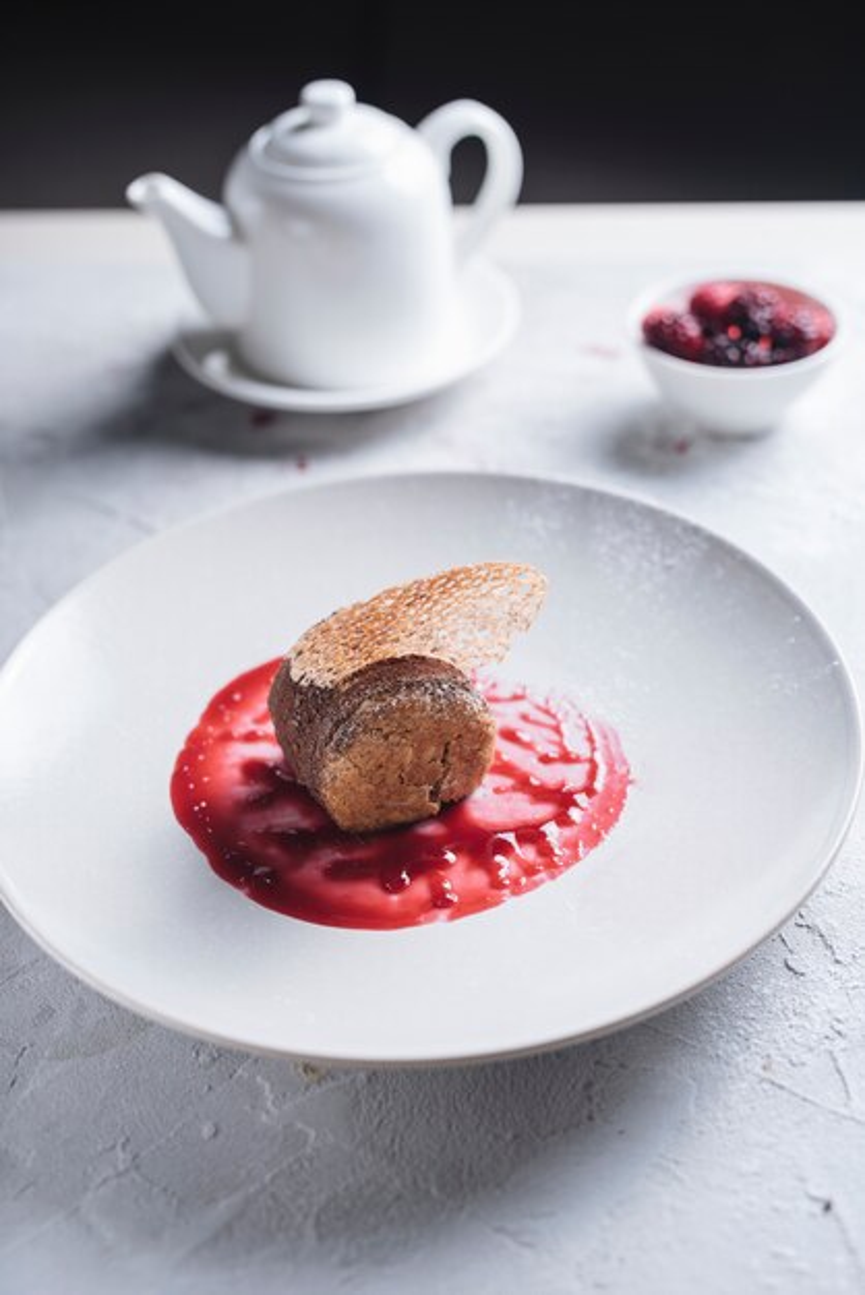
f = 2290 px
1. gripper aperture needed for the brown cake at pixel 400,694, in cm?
7.4 cm
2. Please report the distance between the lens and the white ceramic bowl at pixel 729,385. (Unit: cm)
96.2 cm
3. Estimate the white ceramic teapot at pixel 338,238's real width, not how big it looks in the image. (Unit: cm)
15.2 cm
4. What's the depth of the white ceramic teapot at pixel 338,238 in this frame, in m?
0.973 m
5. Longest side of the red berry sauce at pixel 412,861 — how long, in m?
0.147 m
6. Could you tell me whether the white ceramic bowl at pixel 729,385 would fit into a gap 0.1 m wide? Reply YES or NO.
YES
